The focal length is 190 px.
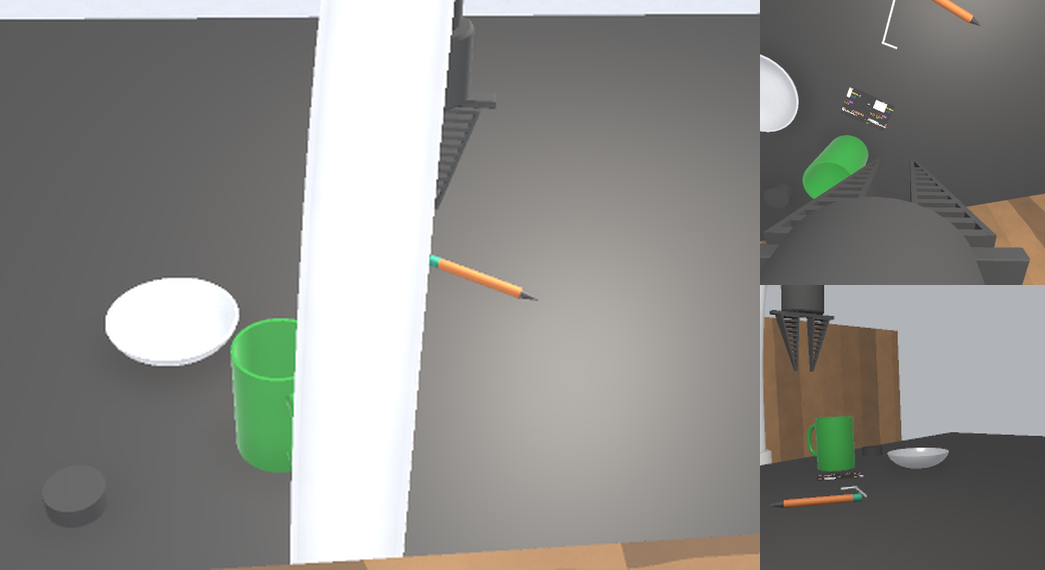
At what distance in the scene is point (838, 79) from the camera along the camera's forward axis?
1.094ft

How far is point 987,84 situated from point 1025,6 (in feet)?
0.41

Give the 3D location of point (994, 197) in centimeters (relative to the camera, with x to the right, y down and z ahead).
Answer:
(21.0, 12.4, 42.9)

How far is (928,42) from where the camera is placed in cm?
31.0

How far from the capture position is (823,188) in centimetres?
32.5

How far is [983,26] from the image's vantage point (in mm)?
301

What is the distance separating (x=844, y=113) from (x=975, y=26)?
0.27 metres

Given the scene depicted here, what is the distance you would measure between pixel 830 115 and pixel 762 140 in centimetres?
14.6

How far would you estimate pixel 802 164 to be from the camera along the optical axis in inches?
15.64

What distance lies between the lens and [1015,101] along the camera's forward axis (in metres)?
0.34

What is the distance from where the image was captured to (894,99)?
1.135 ft

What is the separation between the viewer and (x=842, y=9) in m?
0.29

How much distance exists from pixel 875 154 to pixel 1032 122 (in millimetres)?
316

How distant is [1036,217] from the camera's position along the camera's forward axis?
65.3 cm

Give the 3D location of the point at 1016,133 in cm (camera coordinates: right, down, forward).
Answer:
(22.7, -2.0, 36.9)

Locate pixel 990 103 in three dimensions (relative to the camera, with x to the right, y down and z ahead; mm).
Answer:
(164, -73, 347)
